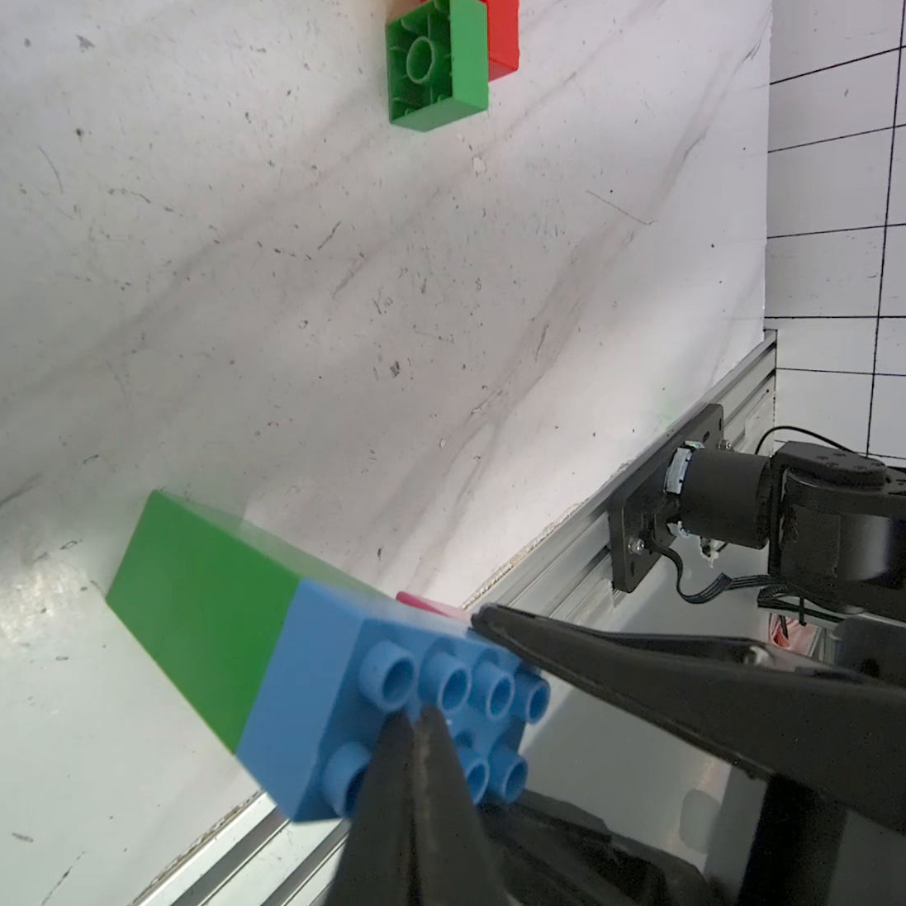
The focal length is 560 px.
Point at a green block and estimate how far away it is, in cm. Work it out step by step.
Position in the image: (437, 40)
Endpoints: (388, 61), (488, 57)
Apparent size = √((488 - 388)² + (61 - 57)²) = 100 px
Actual size ≈ 3.7 cm
Distance from the camera = focal length · actual size / apparent size = 560 · 3.7 / 100 = 20.7 cm
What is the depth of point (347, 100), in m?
0.192
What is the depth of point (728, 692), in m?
0.108
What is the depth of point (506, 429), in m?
0.281
